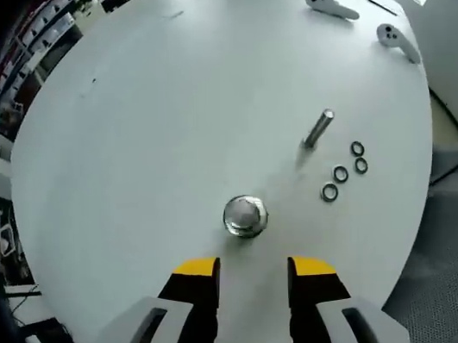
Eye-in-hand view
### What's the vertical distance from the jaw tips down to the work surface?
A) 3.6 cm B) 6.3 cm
A) 3.6 cm

